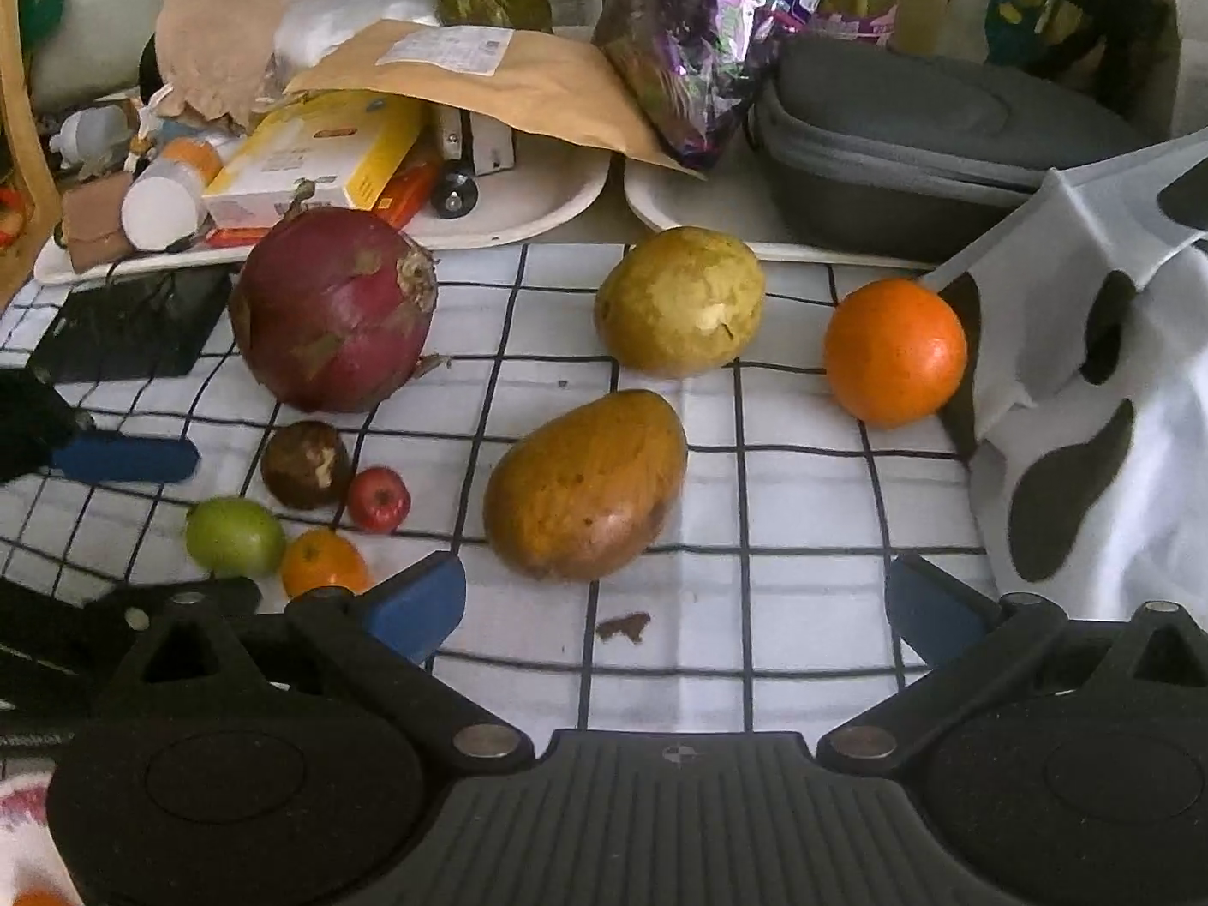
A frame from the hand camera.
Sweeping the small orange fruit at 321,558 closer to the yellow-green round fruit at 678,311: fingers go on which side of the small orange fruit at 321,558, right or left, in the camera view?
Left

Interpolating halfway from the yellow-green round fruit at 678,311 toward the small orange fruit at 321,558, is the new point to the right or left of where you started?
Left

